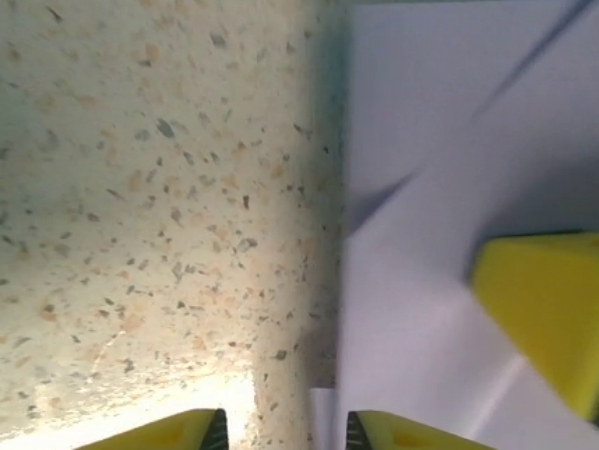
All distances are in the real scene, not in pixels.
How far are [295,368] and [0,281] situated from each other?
0.087 m

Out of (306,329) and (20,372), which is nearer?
(20,372)

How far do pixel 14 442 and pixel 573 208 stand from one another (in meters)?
0.152

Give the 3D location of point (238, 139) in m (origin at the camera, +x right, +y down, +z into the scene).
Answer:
(-0.016, -0.023, 0.145)

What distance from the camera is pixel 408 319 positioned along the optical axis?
150 millimetres

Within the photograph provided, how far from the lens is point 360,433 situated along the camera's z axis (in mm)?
83

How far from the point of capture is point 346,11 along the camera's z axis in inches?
6.20

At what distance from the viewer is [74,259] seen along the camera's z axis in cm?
12.7

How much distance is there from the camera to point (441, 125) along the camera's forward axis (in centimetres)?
14.1

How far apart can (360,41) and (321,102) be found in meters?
0.024

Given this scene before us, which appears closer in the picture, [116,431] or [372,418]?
[372,418]

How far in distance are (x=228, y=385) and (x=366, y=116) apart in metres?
0.084

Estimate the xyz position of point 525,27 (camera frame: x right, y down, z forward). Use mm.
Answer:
(57, -50, 140)

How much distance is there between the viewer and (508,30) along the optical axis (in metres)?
0.140

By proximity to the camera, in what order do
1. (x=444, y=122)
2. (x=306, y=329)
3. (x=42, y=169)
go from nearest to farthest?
(x=42, y=169) → (x=444, y=122) → (x=306, y=329)

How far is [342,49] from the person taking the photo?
15.8 cm

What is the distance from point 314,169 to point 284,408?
7.4 centimetres

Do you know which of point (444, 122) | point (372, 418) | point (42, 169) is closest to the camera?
point (372, 418)

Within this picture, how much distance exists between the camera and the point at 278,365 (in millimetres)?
163

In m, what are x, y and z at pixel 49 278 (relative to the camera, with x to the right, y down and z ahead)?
(-0.059, 0.013, 0.125)

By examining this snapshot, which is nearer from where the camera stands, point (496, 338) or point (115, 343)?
point (115, 343)

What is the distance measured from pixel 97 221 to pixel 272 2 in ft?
0.240

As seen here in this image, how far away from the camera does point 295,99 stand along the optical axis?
6.01 inches
